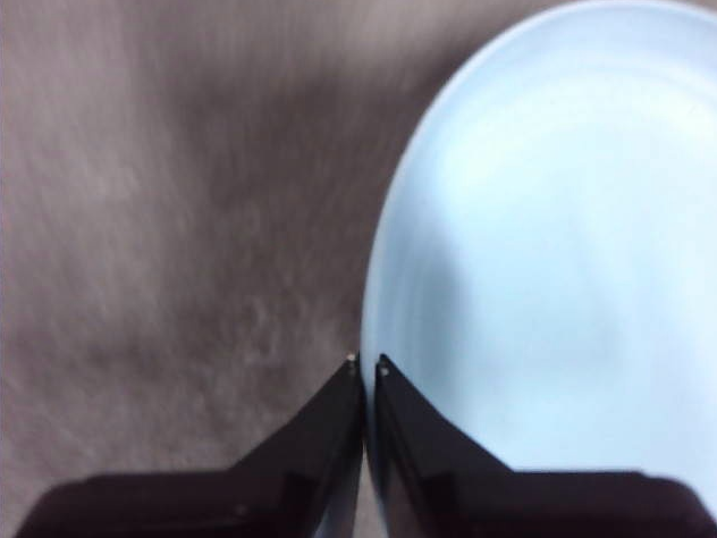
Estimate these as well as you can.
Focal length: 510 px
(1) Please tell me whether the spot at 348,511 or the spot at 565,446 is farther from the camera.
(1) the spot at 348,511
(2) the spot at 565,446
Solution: 2
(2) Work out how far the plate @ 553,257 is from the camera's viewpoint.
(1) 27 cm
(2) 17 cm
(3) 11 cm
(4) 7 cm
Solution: 2
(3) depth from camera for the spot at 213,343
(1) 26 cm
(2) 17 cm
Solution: 2
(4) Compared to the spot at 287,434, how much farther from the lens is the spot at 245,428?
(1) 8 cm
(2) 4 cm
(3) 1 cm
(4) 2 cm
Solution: 1
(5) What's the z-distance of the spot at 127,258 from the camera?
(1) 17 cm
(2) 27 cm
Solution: 1
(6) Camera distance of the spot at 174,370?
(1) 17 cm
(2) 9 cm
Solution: 1
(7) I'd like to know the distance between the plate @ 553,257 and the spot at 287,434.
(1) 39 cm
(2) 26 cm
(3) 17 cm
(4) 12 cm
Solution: 4
